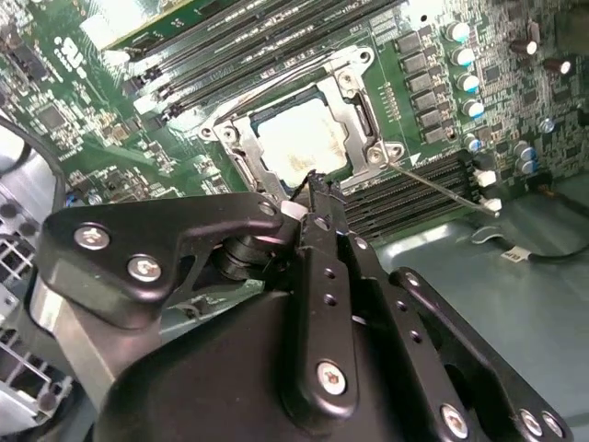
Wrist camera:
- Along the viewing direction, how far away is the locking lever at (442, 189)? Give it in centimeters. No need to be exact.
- The camera is 22 centimeters from the locking lever at (442, 189).
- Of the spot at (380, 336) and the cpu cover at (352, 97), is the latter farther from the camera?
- Yes
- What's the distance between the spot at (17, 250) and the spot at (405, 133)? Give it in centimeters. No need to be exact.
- 26 centimeters
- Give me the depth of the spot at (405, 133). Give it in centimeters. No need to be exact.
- Roughly 21 centimeters from the viewpoint.
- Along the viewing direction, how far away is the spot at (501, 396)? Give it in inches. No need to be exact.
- I'd say 3 inches.
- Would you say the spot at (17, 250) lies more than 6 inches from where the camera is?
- Yes
